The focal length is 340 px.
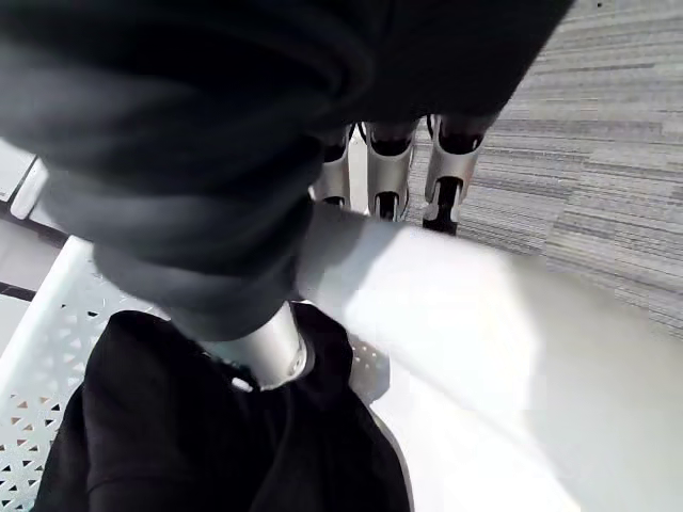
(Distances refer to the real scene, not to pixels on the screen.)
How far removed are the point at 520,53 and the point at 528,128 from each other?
0.888m

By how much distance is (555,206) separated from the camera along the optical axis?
0.682 meters

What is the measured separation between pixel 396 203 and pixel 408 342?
0.075 metres

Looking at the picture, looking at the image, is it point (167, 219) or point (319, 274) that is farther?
point (319, 274)

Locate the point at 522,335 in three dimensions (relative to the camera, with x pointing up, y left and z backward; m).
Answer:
(-0.012, -0.037, -0.064)

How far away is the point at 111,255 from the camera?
0.223ft

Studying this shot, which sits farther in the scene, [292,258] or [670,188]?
[670,188]

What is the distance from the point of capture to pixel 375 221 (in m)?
0.085

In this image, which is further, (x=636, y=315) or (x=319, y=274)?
(x=319, y=274)

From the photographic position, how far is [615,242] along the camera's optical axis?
1.954ft

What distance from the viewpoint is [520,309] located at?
64 millimetres

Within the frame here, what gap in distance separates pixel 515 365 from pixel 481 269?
0.063 feet

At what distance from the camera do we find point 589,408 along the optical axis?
57mm

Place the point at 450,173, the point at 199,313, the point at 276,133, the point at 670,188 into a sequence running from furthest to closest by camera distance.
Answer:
the point at 670,188, the point at 450,173, the point at 199,313, the point at 276,133

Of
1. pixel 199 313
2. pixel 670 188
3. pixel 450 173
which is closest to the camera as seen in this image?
pixel 199 313

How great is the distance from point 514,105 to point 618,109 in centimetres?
21.5

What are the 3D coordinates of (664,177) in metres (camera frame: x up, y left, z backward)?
(0.165, -0.589, -0.579)

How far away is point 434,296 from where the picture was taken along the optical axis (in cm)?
7.4

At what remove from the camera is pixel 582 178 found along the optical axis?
66.7cm

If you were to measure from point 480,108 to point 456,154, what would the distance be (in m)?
0.036

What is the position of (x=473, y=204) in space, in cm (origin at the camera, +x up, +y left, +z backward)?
(16.1, -35.0, -80.0)

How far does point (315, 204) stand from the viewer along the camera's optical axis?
0.097 m

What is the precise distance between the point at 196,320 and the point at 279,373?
0.123 ft
